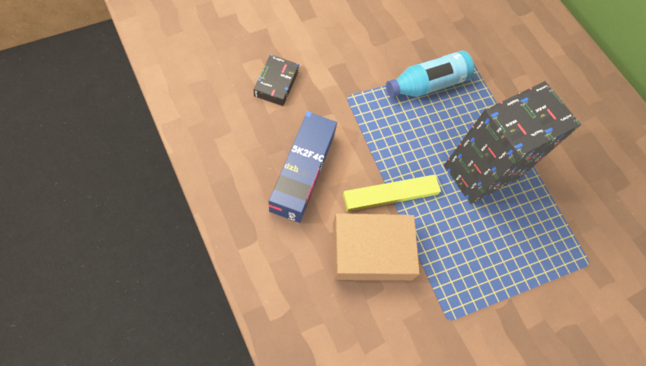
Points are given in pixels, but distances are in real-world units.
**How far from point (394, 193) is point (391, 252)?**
11.7 cm

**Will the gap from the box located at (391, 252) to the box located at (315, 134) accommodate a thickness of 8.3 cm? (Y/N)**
N

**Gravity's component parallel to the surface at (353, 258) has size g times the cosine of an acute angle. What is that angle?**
90°

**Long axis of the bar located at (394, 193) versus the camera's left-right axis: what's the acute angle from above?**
13°

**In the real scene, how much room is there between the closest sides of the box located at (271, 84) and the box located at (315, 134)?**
5.6 cm

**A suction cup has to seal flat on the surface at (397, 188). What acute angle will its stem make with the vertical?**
0°

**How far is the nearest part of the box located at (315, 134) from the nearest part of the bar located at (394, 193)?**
4.9 cm

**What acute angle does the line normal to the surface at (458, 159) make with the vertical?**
90°

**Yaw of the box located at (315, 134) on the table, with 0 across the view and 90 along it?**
71°

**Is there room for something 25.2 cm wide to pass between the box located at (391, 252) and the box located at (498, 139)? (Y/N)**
N

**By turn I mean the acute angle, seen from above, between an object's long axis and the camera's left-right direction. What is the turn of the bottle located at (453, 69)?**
23°

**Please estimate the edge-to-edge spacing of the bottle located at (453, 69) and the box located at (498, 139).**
12.2 cm

